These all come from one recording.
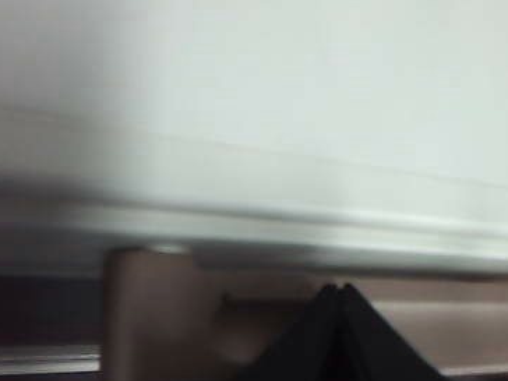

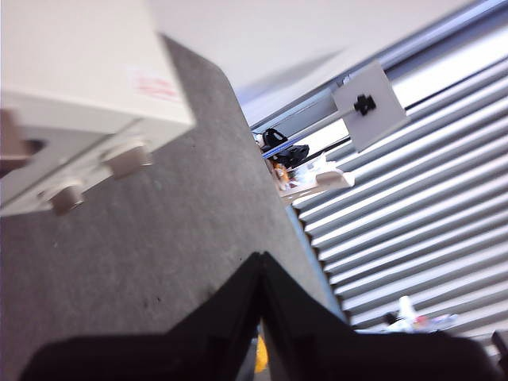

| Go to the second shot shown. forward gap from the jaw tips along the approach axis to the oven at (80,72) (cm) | 9.5 |
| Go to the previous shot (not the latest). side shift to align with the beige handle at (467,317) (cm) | 3.0 to the right |
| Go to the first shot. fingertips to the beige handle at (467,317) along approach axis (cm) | 2.4 |
